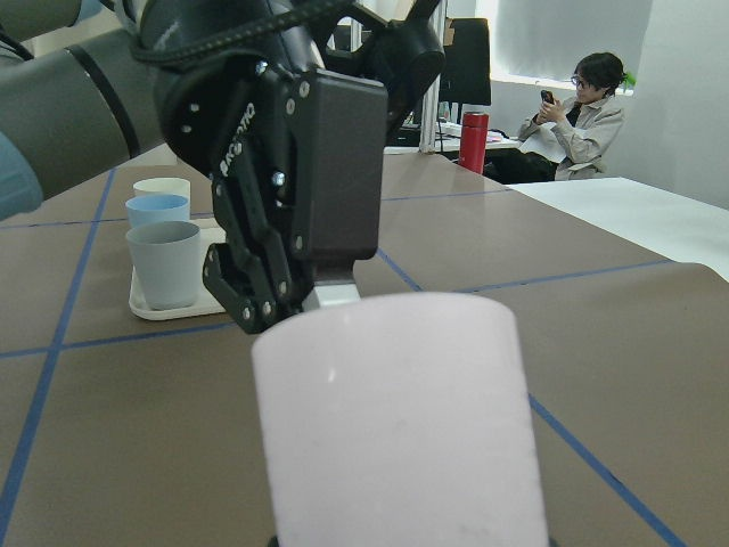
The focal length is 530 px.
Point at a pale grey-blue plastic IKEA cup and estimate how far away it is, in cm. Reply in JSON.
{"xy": [165, 251], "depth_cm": 54.7}
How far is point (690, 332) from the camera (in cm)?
57.3
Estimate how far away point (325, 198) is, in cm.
17.3
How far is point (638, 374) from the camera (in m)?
0.497
